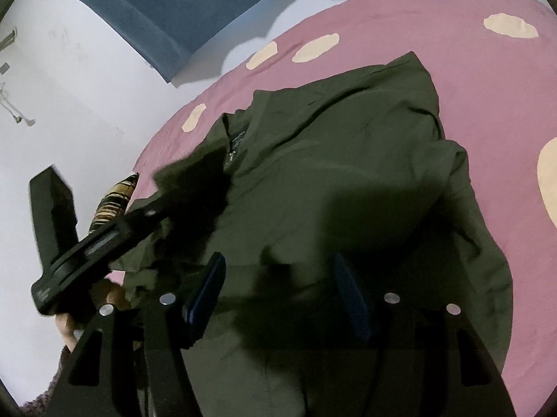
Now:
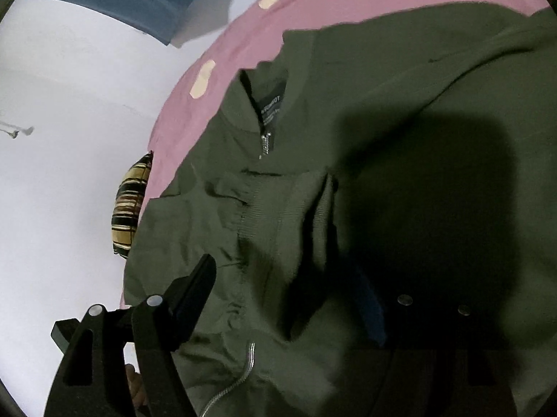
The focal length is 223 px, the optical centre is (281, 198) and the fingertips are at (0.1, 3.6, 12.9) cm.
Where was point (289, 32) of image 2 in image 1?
[257, 91]
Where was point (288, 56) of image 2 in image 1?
[254, 107]
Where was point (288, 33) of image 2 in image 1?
[257, 92]
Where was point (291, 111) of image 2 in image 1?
[247, 141]
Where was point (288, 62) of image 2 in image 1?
[253, 111]
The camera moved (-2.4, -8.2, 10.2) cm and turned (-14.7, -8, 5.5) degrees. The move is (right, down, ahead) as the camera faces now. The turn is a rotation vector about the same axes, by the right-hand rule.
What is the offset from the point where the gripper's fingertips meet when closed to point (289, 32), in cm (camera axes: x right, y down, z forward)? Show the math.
Same point in image 1: (257, 91)
Lens distortion: too large to triangulate
Estimated depth ≈ 17.9 cm
Right of the camera ≈ 0.8 cm
Down from the camera ≈ -16.8 cm
From the fingertips = (right, down, depth) - fingertips = (0.8, -16.8, 17.9) - (0.1, 3.6, 12.9) = (0.7, -20.4, 5.0) cm
Between the fingers? no
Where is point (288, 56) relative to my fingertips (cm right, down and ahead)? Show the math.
Same point in image 1: (254, 107)
Lens distortion: too large to triangulate
Estimated depth ≈ 18.3 cm
Right of the camera ≈ 0.6 cm
Down from the camera ≈ -13.8 cm
From the fingertips = (right, down, depth) - fingertips = (0.6, -13.8, 18.3) - (0.1, 3.6, 12.9) = (0.5, -17.4, 5.4) cm
Between the fingers? no
